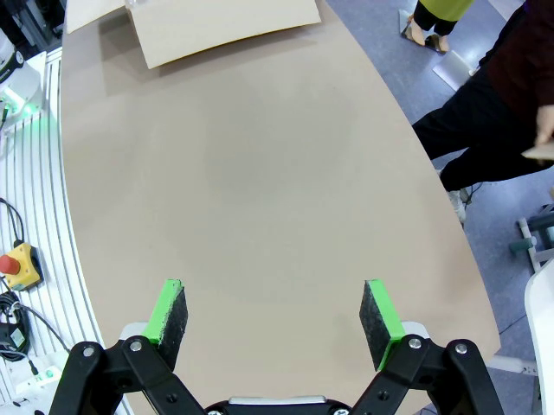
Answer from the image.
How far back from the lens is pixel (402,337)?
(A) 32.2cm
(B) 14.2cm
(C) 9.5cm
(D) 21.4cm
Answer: C
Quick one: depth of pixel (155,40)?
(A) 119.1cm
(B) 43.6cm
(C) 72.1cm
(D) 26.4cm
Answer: B
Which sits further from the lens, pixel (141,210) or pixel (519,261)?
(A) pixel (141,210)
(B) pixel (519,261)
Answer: B
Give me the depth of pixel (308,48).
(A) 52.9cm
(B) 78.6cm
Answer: A
